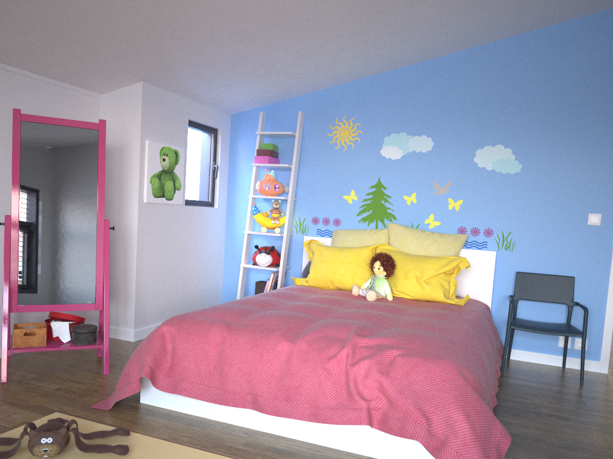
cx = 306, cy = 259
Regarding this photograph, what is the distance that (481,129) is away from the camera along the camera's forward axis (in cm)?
400

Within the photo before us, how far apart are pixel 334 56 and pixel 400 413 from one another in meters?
2.66

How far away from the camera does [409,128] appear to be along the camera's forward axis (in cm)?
420

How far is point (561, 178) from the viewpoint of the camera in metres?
3.82

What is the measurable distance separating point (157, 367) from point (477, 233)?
104 inches

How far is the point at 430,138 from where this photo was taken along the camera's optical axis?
13.6ft

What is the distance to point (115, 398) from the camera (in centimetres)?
260

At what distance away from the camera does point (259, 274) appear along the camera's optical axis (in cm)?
478

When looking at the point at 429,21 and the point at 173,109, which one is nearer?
the point at 429,21

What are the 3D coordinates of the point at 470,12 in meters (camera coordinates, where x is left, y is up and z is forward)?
(-1.04, 1.56, 3.36)

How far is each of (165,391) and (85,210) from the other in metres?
1.29

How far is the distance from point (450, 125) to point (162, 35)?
7.26 ft

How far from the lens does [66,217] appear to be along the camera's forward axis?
309cm

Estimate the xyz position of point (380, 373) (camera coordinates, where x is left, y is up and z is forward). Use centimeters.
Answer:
(-30, -47, 217)

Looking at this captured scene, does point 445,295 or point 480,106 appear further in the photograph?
point 480,106

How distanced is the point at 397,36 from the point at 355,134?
96cm

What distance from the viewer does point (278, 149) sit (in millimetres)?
4623

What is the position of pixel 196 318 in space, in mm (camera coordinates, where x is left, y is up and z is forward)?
(559, -307, 2697)

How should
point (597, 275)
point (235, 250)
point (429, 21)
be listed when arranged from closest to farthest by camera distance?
point (429, 21), point (597, 275), point (235, 250)

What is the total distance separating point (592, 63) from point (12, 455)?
4.12m

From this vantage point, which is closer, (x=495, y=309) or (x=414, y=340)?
(x=414, y=340)

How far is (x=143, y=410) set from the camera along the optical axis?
101 inches

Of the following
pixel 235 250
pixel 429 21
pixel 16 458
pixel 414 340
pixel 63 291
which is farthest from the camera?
pixel 235 250
